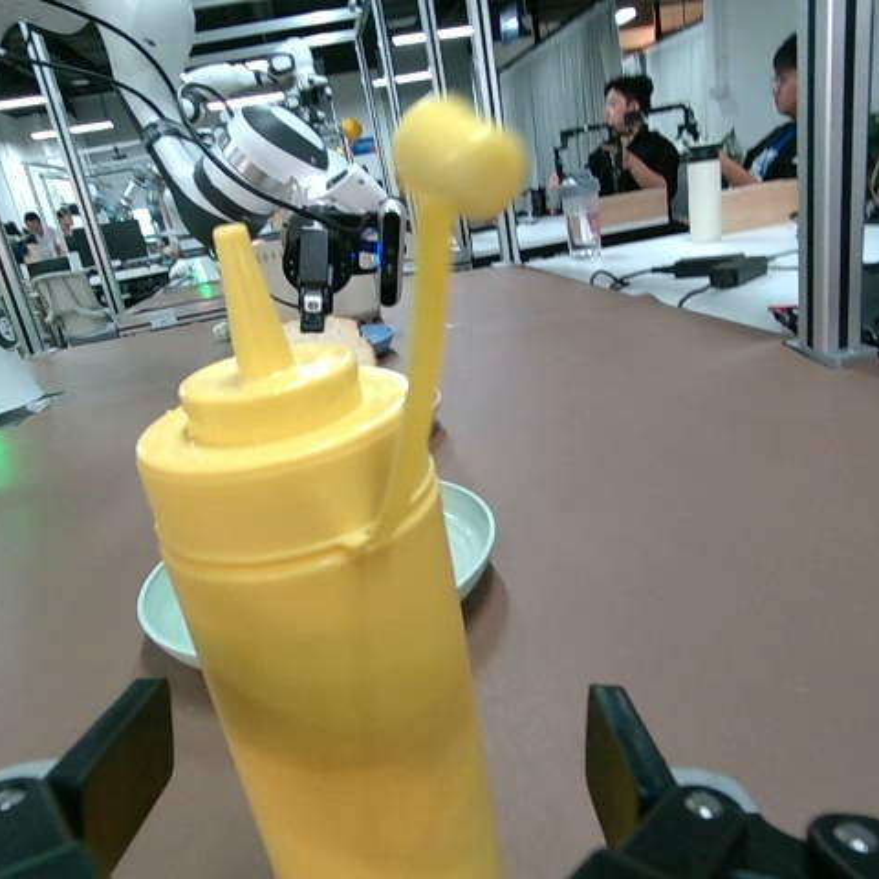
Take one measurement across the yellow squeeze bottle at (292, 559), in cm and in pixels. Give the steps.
True span ≈ 5.6 cm
Endpoints: (170, 573), (445, 543)
Span in the image = √((445 − 170)² + (573 − 543)²) = 277 px
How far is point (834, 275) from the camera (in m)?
0.624
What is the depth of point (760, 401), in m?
0.578
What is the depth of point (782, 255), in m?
1.250
